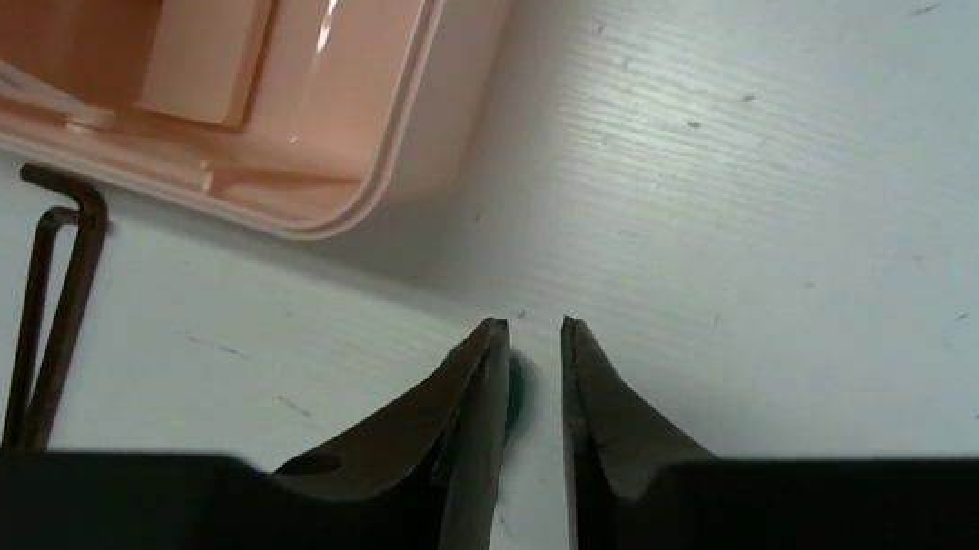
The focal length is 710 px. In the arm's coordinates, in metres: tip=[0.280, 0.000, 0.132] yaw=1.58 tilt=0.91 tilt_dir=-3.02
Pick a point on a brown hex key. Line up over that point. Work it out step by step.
Brown hex key: at (31, 409)
Going straight down, the gripper lands at: (592, 304)
Offset right in the picture ≈ -0.241 m
Offset up in the picture ≈ -0.050 m
Picture right, in the arm's axes = (cos(yaw), sin(yaw)) = (cos(1.58), sin(1.58)) = (-0.009, 1.000)
Picture up, in the arm's axes = (-sin(yaw), cos(yaw)) = (-1.000, -0.009)
Move = offset right × picture right + offset up × picture up = -0.241 × (-0.009, 1.000) + (-0.050) × (-1.000, -0.009) = (0.052, -0.241) m
Goal = tip + move = (0.280, 0.000) + (0.052, -0.241) = (0.332, -0.241) m
Length of the move = √(0.052² + (-0.241)²) = 0.247 m
Lined up before the move (within 0.02 m)? 0.247 ≥ 0.02, so no
